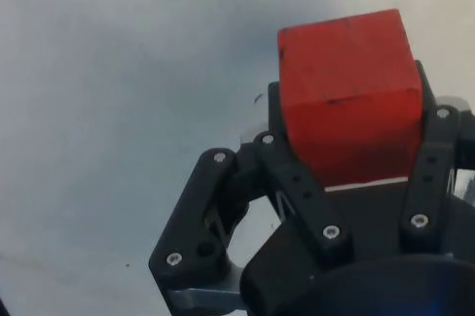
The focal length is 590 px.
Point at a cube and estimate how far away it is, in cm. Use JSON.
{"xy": [350, 92], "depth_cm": 17.0}
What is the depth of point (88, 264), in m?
0.495
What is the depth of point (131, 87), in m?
0.361
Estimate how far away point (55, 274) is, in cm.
50.7
